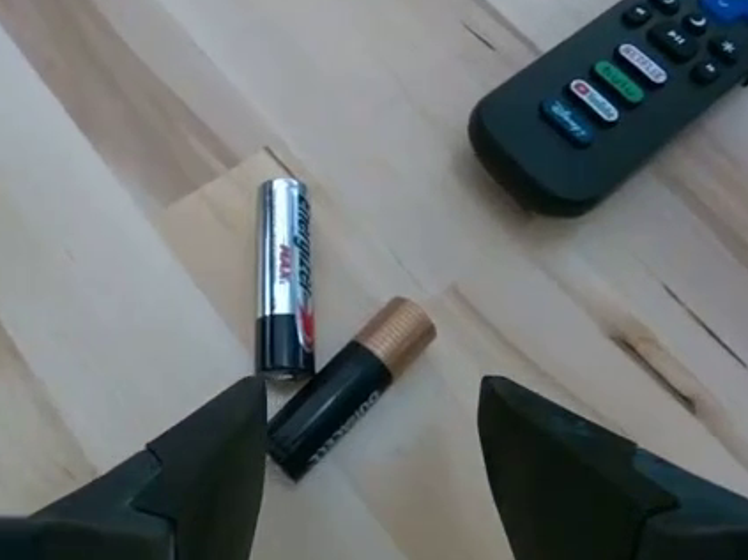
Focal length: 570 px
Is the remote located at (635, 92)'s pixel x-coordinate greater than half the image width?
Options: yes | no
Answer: yes
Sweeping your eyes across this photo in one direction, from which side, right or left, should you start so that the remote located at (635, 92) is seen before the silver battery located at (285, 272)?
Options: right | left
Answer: right
